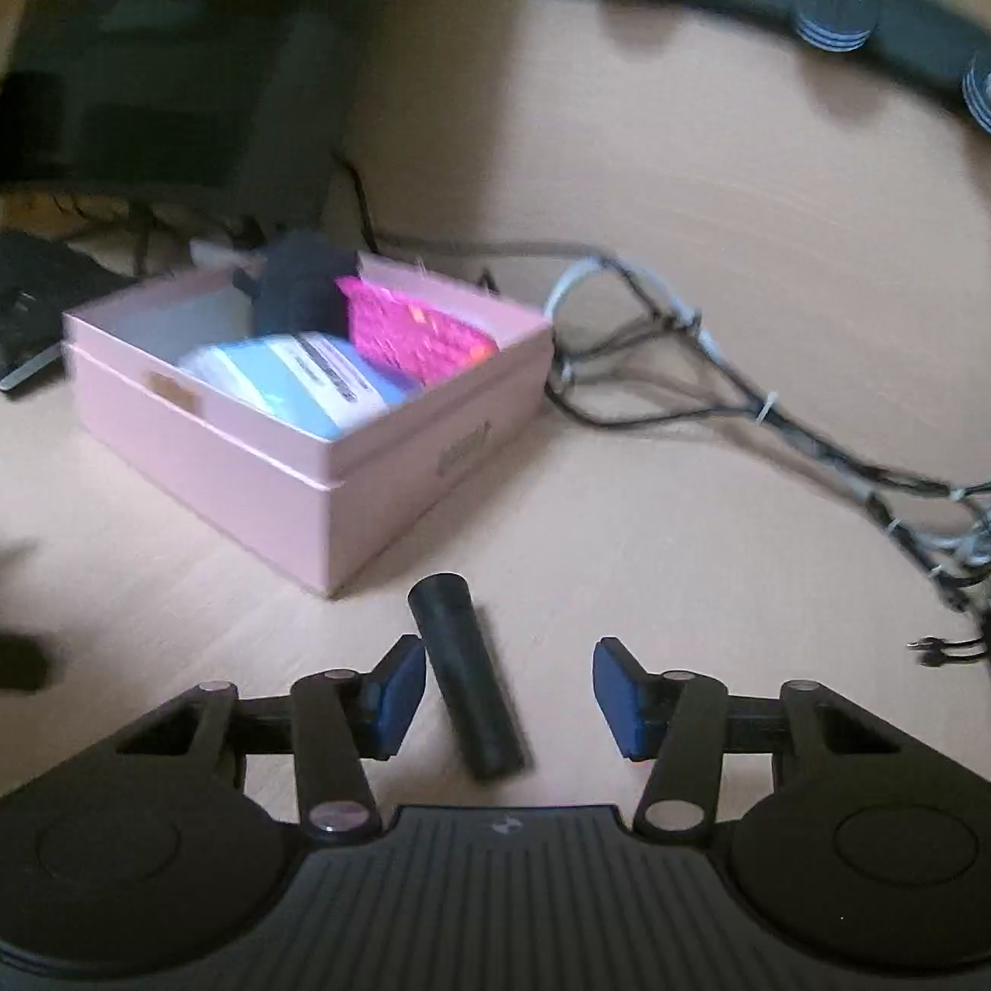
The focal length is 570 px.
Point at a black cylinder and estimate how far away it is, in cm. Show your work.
Location: (442, 604)
Opposite edges: (440, 685), (493, 667)
Size in the image = sqrt((493 - 440)^2 + (685 - 667)^2) = 56 px
True size ≈ 1.9 cm
Depth = focal length * true size / size in the image = 570 * 1.9 / 56 = 19.3 cm
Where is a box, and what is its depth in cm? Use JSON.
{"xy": [310, 504], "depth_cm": 18.6}
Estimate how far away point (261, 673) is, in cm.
17.9
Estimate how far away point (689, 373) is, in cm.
40.6
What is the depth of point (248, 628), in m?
0.192
